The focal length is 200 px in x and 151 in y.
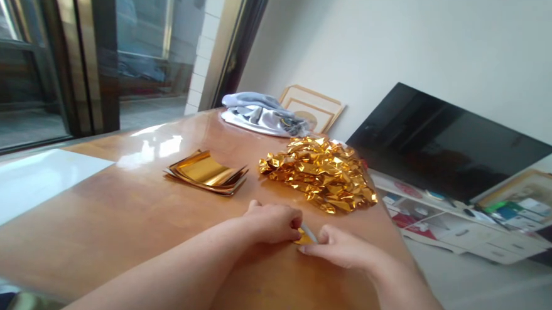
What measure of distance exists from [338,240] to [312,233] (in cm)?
8.9

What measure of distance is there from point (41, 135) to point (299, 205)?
70.66 inches

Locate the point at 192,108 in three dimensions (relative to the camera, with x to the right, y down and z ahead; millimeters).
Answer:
(-609, -440, 1565)

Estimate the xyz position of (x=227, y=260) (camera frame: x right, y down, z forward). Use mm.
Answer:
(-57, 164, 218)

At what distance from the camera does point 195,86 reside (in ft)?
4.830

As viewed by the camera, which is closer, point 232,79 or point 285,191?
point 285,191

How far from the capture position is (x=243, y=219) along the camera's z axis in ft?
0.888

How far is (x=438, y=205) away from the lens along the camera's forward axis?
1488mm

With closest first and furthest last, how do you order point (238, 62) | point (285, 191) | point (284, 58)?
point (285, 191) < point (238, 62) < point (284, 58)

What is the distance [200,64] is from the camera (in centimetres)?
139.6

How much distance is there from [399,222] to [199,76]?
2.179 m

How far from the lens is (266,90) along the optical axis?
1.696m

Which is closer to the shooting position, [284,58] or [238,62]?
[238,62]

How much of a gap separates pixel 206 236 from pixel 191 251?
0.028 m

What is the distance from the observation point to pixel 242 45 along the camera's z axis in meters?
1.266

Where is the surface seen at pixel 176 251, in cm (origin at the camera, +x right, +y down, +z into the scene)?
(-10.8, 14.0, 20.8)

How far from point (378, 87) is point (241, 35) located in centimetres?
92.2

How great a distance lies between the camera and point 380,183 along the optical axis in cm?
155.2

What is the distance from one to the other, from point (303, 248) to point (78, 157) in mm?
499

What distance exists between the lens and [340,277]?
0.304 m

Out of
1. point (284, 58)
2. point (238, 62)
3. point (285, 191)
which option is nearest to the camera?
point (285, 191)

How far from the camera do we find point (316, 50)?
4.718 feet
